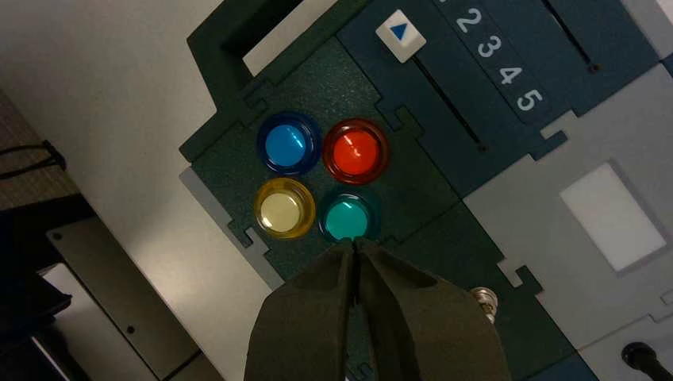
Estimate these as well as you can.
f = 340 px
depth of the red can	Red can not visible.
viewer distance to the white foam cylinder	Not in this picture.
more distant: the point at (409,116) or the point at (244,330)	The point at (244,330).
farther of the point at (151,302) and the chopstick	Not in this picture.
